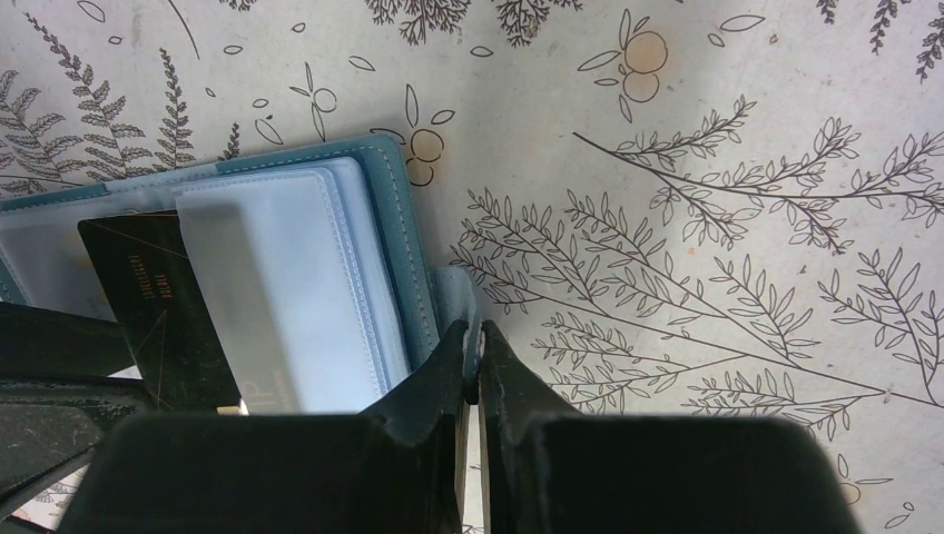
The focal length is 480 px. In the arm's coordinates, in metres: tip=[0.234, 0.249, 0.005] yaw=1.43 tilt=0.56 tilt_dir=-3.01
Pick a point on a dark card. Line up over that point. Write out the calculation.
Dark card: pixel (136, 249)
Where the gripper would land: (475, 327)
Error right in the image ≈ -0.102 m
Error up in the image ≈ 0.026 m
Image right, in the arm's axes = (cos(yaw), sin(yaw)) = (cos(1.43), sin(1.43)) = (0.140, 0.990)
Image up, in the arm's axes = (-sin(yaw), cos(yaw)) = (-0.990, 0.140)
Move = error right × image right + error up × image up = -0.102 × (0.140, 0.990) + 0.026 × (-0.990, 0.140) = (-0.040, -0.097) m
Goal = tip + move = (0.234, 0.249) + (-0.040, -0.097) = (0.194, 0.152) m
Length of the move = √((-0.040)² + (-0.097)²) = 0.105 m
Lined up to begin with (within 0.02 m)? 0.105 ≥ 0.02, so no
